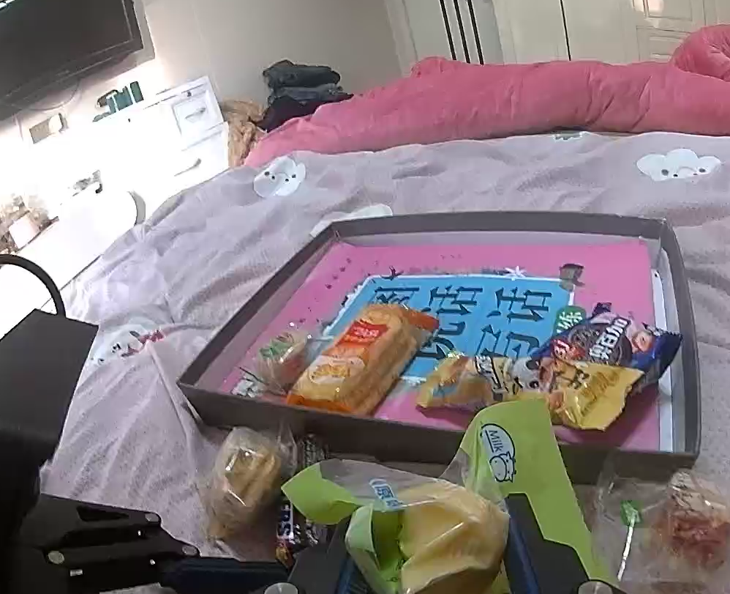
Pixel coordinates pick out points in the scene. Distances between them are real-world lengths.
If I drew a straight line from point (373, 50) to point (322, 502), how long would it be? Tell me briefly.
Roughly 350.6 cm.
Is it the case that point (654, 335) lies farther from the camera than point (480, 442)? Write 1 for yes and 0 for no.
1
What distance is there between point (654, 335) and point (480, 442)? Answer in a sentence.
It comes to 13.2 cm.
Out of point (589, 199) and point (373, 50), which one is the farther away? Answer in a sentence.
That would be point (373, 50).
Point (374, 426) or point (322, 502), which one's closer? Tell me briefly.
Looks like point (322, 502).
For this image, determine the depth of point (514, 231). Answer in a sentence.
I'd estimate 35.9 cm.
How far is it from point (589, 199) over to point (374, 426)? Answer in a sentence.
The distance is about 31.1 cm.
